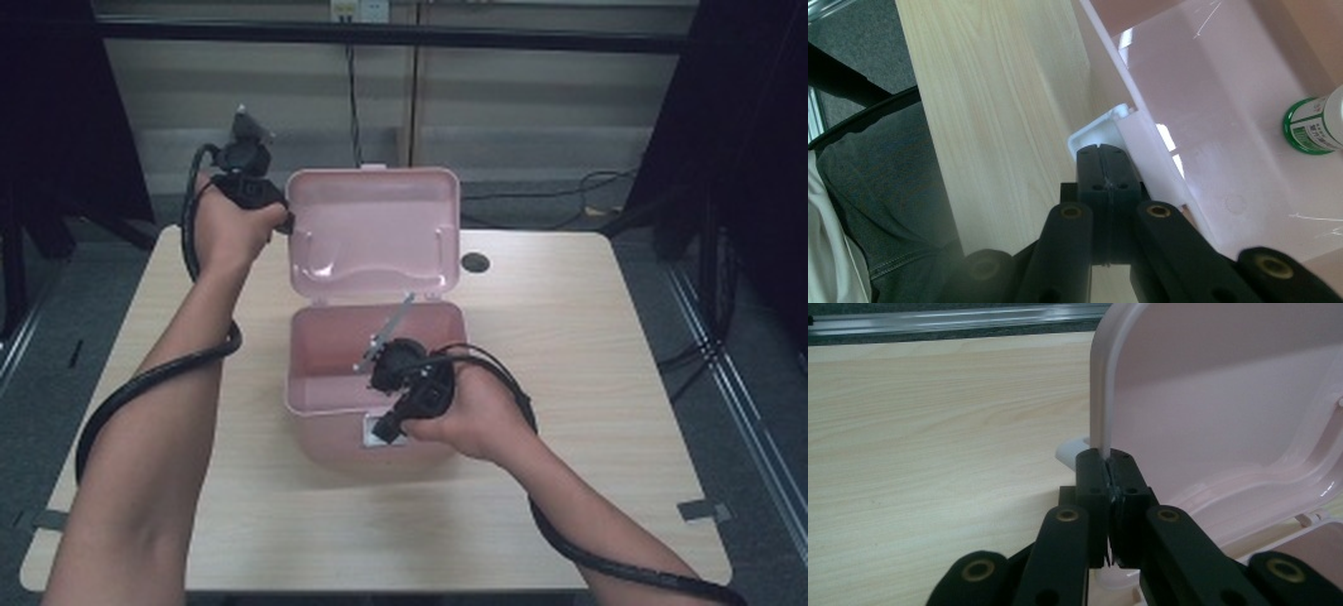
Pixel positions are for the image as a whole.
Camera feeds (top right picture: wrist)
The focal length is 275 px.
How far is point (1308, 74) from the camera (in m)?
0.192
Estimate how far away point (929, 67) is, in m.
0.248
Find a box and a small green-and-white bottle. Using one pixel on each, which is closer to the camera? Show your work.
Box: pixel (1218, 156), depth ≈ 19.8 cm
Small green-and-white bottle: pixel (1313, 124), depth ≈ 16.0 cm
Depths: 16.0 < 19.8
Answer: small green-and-white bottle
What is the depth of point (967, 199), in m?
0.231
